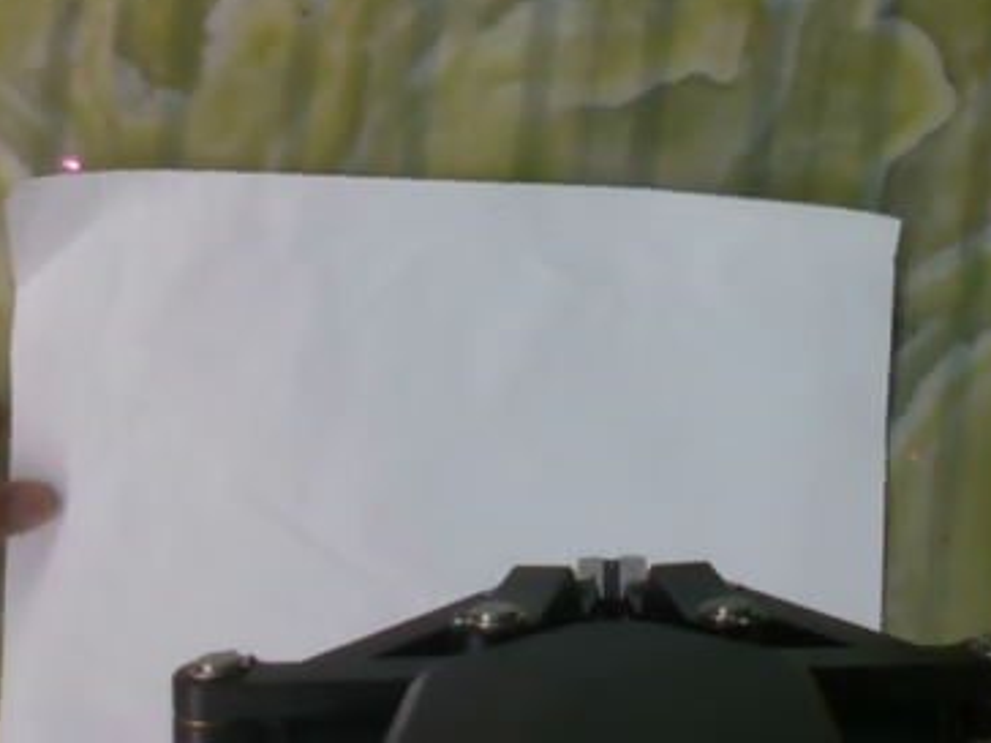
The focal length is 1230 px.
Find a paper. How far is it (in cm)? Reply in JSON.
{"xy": [385, 387], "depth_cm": 41.9}
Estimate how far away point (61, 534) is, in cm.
41.4
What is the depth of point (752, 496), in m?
0.428
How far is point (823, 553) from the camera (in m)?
0.430
